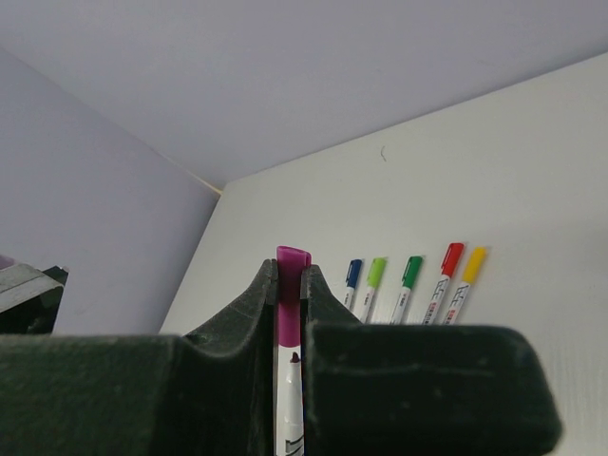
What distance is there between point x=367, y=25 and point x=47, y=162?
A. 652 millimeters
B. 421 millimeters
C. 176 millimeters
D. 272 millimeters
A
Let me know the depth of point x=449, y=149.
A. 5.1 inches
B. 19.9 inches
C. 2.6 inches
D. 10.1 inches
B
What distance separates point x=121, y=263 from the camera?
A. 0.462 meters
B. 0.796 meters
B
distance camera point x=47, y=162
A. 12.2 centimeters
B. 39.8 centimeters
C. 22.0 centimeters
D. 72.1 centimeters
D
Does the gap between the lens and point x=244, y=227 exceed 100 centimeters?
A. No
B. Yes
A
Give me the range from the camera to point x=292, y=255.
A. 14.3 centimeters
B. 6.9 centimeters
A
